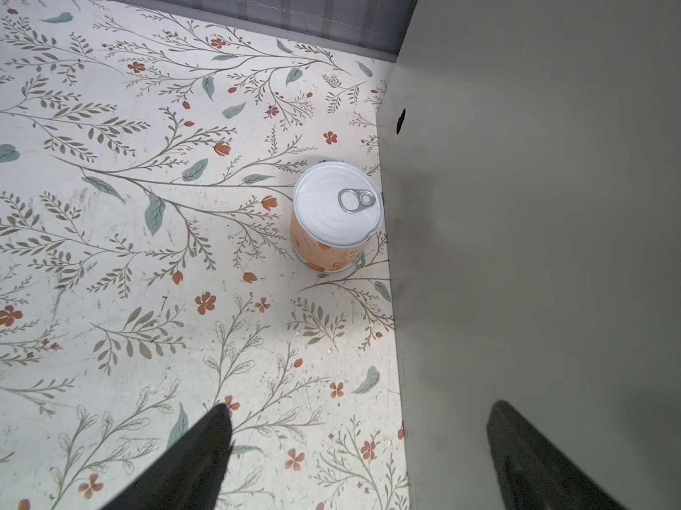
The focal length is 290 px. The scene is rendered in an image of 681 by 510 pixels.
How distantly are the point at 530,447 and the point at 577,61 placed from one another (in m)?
0.128

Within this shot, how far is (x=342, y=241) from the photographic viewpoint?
0.226 m

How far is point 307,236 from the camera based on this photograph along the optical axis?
0.229m

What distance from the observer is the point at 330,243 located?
8.81 inches

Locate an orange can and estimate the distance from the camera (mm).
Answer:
[331,221], 230 mm

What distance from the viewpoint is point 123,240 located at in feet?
0.838

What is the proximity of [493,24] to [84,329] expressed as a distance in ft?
1.089

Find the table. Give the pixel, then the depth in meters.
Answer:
(570, 221), 0.104 meters

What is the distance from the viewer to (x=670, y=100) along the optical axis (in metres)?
0.076

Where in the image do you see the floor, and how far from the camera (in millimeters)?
[83, 221], 255 millimeters

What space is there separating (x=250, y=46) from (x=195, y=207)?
21.9 centimetres

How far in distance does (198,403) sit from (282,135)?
0.255m

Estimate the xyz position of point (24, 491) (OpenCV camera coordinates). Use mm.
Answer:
(-195, 137, 192)

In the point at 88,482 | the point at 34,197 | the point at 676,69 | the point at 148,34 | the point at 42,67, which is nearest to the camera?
the point at 676,69

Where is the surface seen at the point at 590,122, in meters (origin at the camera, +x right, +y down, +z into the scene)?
(0.092, -0.045, 0.099)

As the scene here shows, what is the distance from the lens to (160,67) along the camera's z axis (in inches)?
12.86

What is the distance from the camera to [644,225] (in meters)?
0.081

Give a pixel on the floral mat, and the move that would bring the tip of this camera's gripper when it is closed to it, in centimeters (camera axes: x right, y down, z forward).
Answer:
(105,264), offset (-19.5, -4.3, 15.2)

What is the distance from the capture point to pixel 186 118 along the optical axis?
0.310 metres

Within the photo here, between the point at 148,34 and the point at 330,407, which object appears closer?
the point at 330,407

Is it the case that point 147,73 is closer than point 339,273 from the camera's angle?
No
